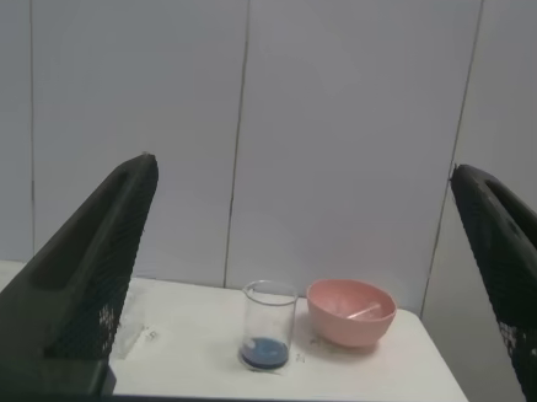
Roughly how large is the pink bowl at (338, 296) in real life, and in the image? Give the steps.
True span ~ 14.4 cm
Opposite edges: (310, 312), (395, 312)
Span in the image = 395 - 310 = 85 px
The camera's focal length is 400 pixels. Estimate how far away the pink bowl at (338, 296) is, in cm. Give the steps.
Distance = focal length * true span / span in the image = 400 * 14.4 / 85 = 67.8 cm
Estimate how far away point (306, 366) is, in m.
0.584
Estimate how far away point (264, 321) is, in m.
0.556
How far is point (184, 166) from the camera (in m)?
0.767
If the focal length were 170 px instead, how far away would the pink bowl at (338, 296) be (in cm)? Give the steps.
Distance = focal length * true span / span in the image = 170 * 14.4 / 85 = 28.8 cm
